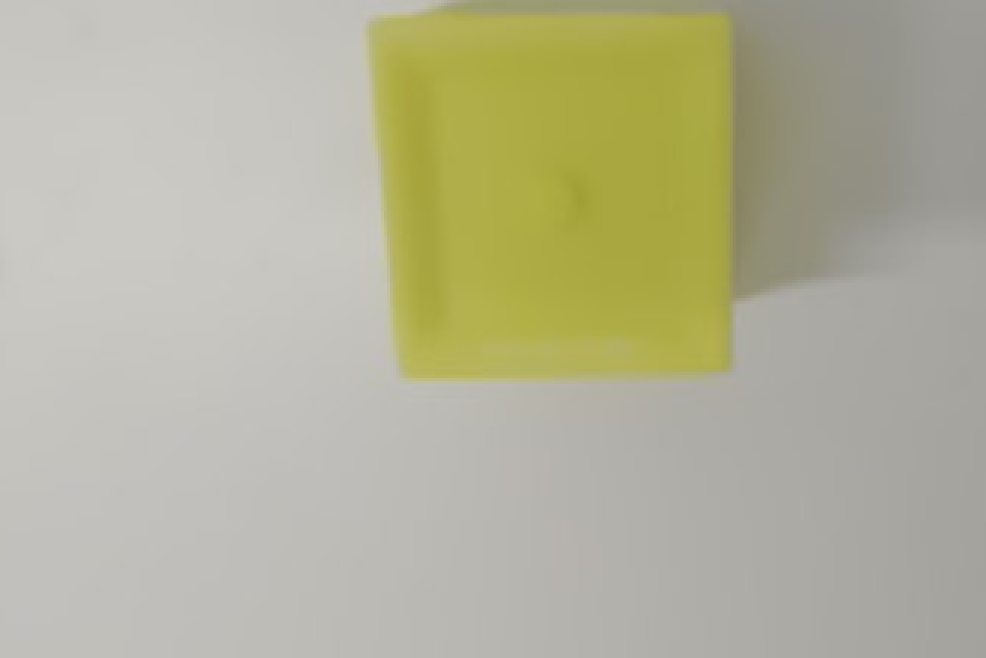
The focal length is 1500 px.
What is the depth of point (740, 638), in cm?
31.0
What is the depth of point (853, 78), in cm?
27.2
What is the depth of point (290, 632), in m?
0.309
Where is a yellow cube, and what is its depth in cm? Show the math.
Location: (561, 183)
Endpoints: (552, 16), (552, 376)
Span in pixels = 376 - 16 = 360 px
Real span ≈ 5.4 cm
Depth = focal length * real span / span in pixels = 1500 * 5.4 / 360 = 22.5 cm
